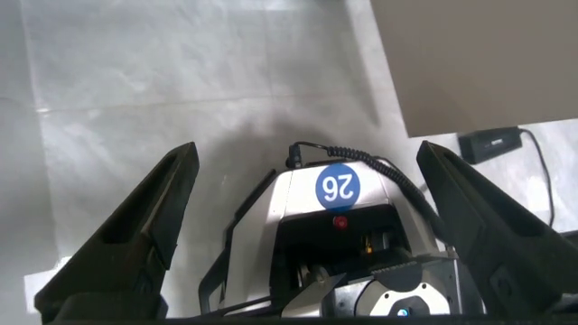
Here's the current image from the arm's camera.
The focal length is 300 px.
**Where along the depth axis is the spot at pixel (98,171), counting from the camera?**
About 69.5 centimeters from the camera.

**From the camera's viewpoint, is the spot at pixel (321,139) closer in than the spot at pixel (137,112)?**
no

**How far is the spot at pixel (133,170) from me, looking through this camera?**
The depth is 71.9 centimeters.

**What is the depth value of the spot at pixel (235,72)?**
76.0 centimeters.

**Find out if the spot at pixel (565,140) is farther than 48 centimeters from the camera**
yes

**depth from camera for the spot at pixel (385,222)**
About 60.5 centimeters.

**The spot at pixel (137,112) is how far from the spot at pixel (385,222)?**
The distance is about 62.9 centimeters.

